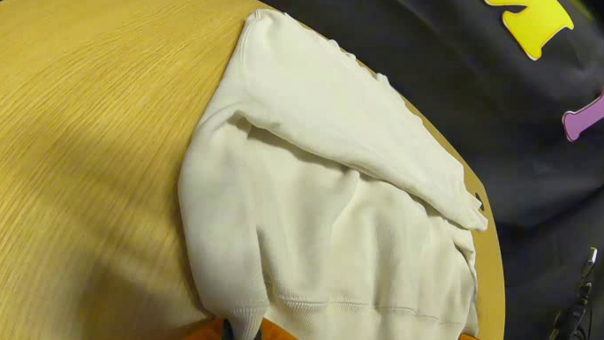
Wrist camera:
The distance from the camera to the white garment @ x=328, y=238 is 18.4 cm.
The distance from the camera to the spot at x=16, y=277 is 6.8 cm.
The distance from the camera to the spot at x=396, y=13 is 48.5 cm.
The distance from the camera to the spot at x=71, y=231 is 10.0 cm.
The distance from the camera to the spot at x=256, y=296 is 12.5 cm.
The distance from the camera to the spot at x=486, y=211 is 65.8 cm.
